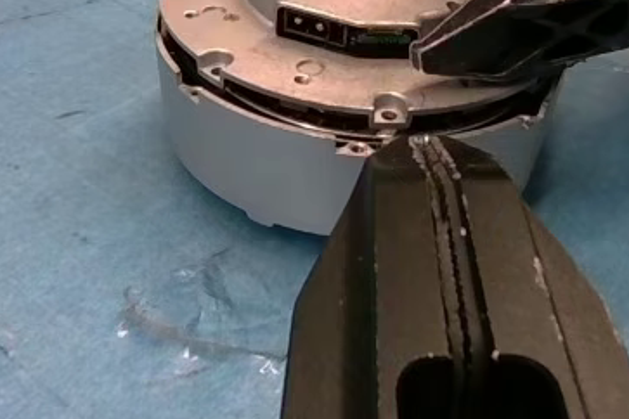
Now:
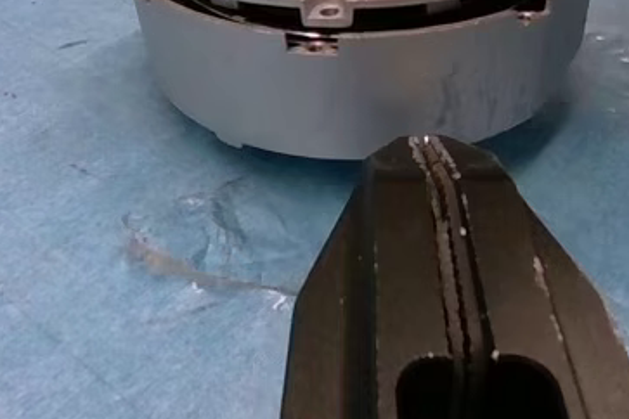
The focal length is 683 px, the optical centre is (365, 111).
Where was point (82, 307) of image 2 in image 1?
[87, 371]
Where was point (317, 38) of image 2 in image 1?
moved
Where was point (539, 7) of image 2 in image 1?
moved
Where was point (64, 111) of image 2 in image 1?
[65, 184]
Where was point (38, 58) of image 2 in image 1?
[38, 130]
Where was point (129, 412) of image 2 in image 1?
out of view
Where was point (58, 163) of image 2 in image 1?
[60, 234]
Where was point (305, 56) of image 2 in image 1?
moved
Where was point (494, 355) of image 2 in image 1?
on the gripper
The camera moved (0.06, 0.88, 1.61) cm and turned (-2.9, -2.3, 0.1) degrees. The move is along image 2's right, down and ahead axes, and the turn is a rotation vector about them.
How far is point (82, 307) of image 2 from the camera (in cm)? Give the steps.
Match in image 1: (87, 371)
Lens distortion: small
With the camera's turn undone = (87, 371) rotated by (2.9, 2.3, -0.1) degrees = (123, 329)
Disparity in x = 123 − 82 = 41 px
Pixels from centre = 123 − 365 = -242 px
Depth = (focal length × move right − pixels from centre × move ahead) / disparity = (683 × 0.06 − (-242) × 1.61) / 41 = (40.98 − (-389.62)) / 41 = 430.6 / 41 = 10.5 cm
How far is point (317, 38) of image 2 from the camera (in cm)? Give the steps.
Match in image 1: it moved, so can't triangulate
Depth by eye ≈ 10.6 cm
